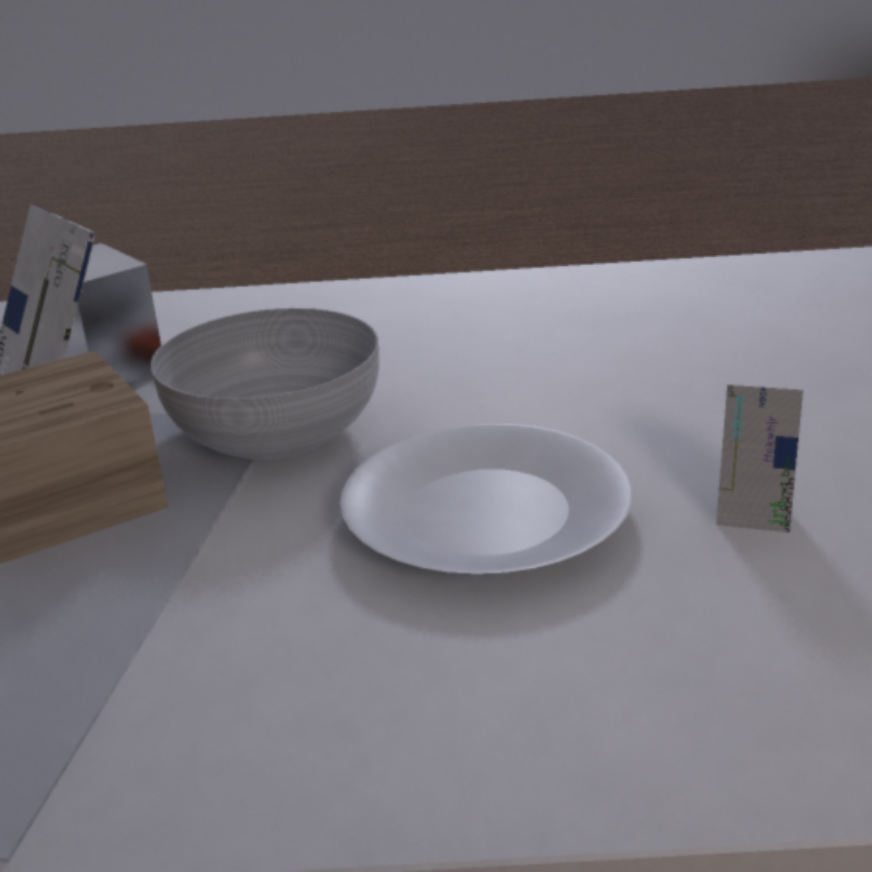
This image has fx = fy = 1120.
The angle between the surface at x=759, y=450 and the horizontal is 75°.
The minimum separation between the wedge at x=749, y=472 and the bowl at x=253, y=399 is 9.4 inches.
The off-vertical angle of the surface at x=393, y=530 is 68°.
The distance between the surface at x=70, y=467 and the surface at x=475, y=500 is 9.9 inches.
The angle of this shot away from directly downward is 62°.
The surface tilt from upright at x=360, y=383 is 5°.
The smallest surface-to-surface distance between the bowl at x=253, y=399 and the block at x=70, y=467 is 0.9 inches.
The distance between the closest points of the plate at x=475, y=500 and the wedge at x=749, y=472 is 2.0 inches.
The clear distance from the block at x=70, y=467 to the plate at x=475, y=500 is 4.7 inches.
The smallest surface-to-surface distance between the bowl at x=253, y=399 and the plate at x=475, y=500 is 1.3 inches.
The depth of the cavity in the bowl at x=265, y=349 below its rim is 2.4 inches.
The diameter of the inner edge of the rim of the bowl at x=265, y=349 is 6.2 inches.
